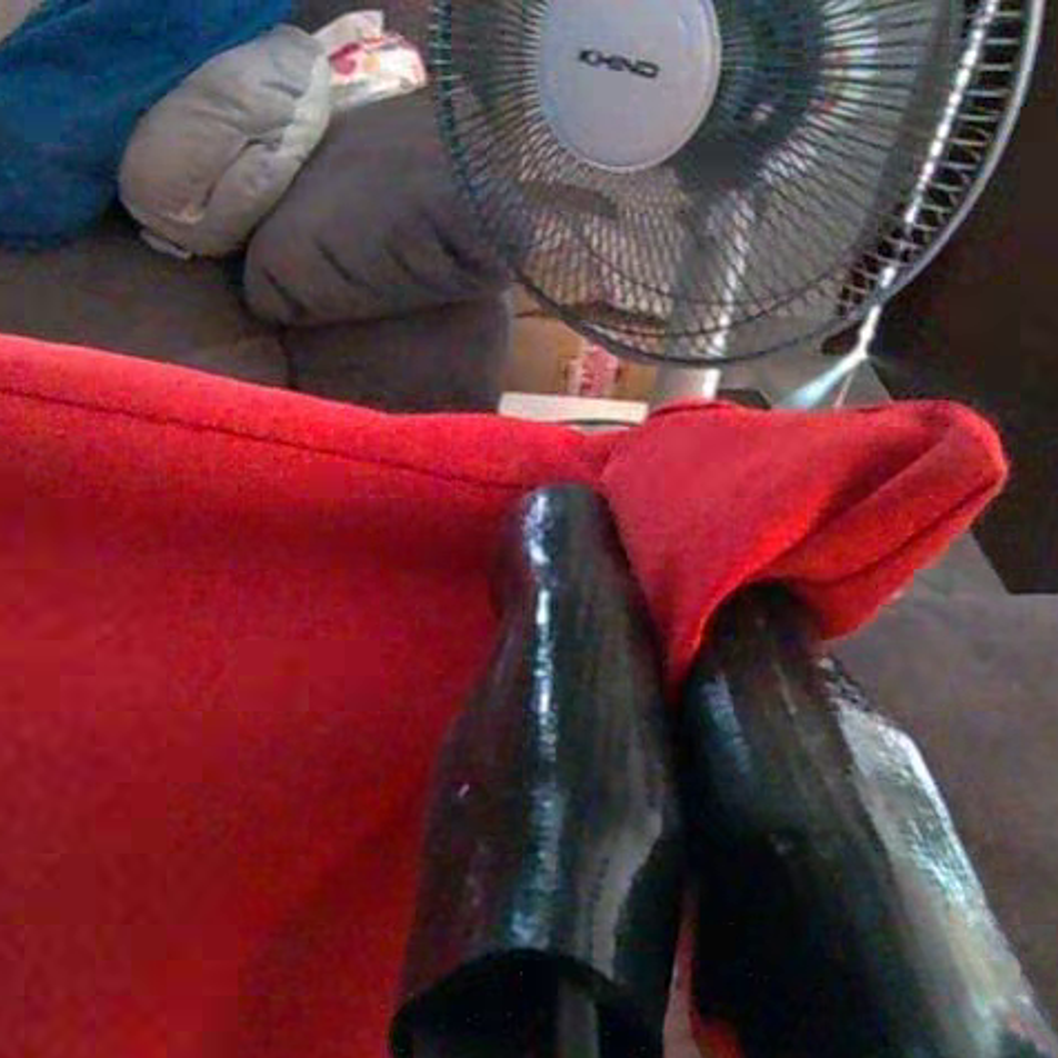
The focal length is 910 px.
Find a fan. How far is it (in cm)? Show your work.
Location: (712, 178)
Endpoints: (461, 184), (983, 184)
Span in the image = 983 − 461 = 522 px
Real span ≈ 29.4 cm
Depth = focal length × real span ÷ span in the image = 910 × 29.4 ÷ 522 = 51.3 cm
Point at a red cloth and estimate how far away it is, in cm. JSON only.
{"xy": [154, 621], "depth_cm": 10.3}
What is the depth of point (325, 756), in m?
0.10
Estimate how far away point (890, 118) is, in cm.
44.8
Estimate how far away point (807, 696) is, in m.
0.06
